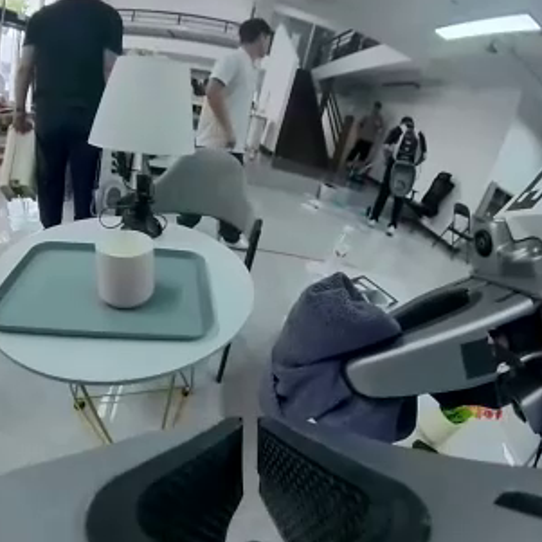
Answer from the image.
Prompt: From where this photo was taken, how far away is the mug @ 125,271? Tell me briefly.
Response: 14 inches.

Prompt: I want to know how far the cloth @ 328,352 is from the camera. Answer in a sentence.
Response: It's 6 inches away.

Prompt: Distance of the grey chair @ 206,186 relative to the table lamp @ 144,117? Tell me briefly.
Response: Around 25 inches, point to point.

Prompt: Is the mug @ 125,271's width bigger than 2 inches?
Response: Yes

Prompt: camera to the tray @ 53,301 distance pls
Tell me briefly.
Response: Approximately 14 inches.

